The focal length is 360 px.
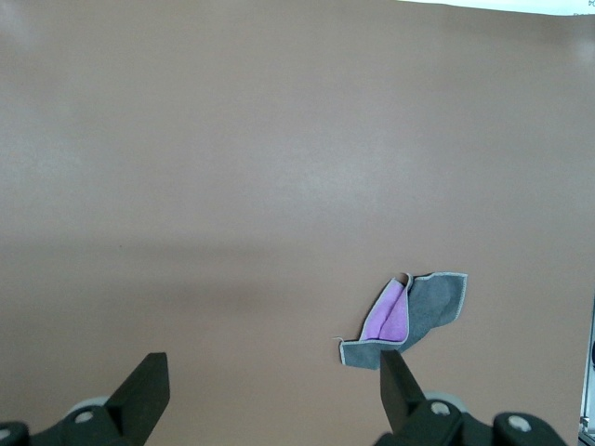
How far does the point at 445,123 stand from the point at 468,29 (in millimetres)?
174

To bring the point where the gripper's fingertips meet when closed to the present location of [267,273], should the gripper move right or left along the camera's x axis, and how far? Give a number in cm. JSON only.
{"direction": "left", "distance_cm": 4.7}

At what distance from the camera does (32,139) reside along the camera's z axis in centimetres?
60.6

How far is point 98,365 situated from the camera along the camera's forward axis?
62.8 centimetres

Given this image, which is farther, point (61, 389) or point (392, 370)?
point (61, 389)

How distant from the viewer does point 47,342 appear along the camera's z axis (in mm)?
621

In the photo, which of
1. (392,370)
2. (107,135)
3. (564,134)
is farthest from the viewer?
(564,134)

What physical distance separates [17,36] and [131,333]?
0.537 meters

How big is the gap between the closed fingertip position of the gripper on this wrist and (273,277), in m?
0.483

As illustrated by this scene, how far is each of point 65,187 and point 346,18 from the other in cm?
57.1

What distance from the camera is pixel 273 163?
0.635m

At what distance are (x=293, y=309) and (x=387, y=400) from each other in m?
0.519

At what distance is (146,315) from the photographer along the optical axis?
631 millimetres

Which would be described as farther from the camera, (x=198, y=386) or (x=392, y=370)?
(x=198, y=386)

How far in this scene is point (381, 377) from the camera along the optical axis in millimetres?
147

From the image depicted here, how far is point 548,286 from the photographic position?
2.224 feet

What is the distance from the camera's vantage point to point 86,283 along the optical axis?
2.041 feet

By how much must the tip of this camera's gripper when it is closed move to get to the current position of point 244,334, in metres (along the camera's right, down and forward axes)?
(-0.089, 0.137, 0.481)

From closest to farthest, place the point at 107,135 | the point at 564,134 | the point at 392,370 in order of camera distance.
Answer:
the point at 392,370 → the point at 107,135 → the point at 564,134

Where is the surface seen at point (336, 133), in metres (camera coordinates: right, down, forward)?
(0.064, -0.162, 0.639)

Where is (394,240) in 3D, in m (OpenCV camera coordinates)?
(0.173, 0.029, 0.655)

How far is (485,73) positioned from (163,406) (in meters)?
0.732

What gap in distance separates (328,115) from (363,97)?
0.236 feet

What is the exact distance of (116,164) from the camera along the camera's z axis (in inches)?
24.32

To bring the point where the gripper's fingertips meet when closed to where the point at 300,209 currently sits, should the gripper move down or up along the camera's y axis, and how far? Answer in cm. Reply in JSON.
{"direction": "up", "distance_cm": 8.6}

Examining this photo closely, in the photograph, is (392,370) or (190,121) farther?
(190,121)

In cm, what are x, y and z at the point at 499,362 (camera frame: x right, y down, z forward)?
(38.1, 26.4, 67.9)
